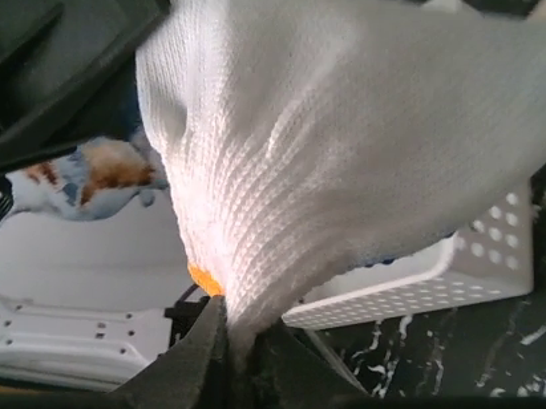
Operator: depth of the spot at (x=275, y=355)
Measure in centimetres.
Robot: Approximately 9.5cm.
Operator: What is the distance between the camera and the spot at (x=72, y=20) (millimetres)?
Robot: Approximately 159mm.
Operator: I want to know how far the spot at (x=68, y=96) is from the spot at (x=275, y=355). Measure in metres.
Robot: Approximately 0.113m.
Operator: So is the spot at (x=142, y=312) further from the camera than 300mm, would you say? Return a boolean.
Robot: True
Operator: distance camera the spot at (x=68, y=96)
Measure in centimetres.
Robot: Approximately 16.4cm.
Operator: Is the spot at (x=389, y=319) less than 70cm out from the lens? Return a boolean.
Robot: True
